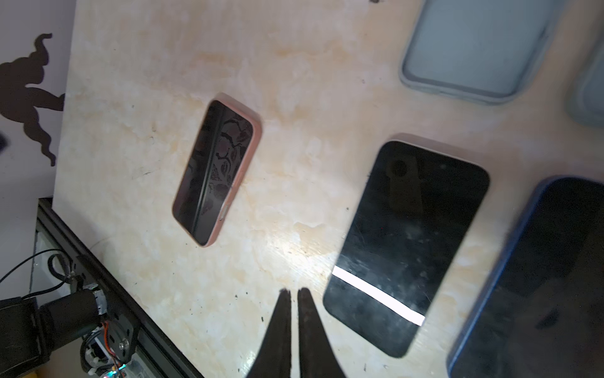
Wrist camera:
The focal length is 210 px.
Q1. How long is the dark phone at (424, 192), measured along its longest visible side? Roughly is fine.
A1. ~14 centimeters

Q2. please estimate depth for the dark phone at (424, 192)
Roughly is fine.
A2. ~15 centimeters

